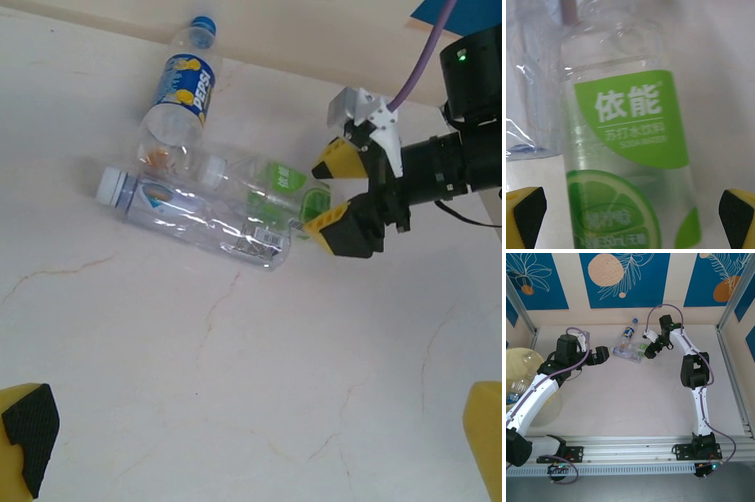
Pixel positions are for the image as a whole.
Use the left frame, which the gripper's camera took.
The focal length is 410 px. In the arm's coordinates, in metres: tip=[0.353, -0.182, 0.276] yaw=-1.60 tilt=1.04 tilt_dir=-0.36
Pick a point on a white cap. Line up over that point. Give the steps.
White cap: at (111, 187)
Spot straight below the gripper: (87, 454)
Error right in the picture ~ -0.024 m (as if seen from straight overhead; perspective puts the point's pixel right of the landing spot)
Error up in the picture ~ 0.200 m
Picture right, in the arm's axes = (cos(yaw), sin(yaw)) = (cos(-1.60), sin(-1.60)) = (-0.029, -1.000)
Picture up, in the arm's axes = (-sin(yaw), cos(yaw)) = (1.000, -0.029)
Move = error right * picture right + error up * picture up = -0.024 * (-0.029, -1.000) + 0.200 * (1.000, -0.029) = (0.201, 0.018) m
Goal = tip + move = (0.353, -0.182) + (0.201, 0.018) = (0.554, -0.164) m
Length of the move = sqrt(0.201**2 + 0.018**2) = 0.202 m
Already lined up (within 0.02 m)? 0.202 >= 0.02, so no
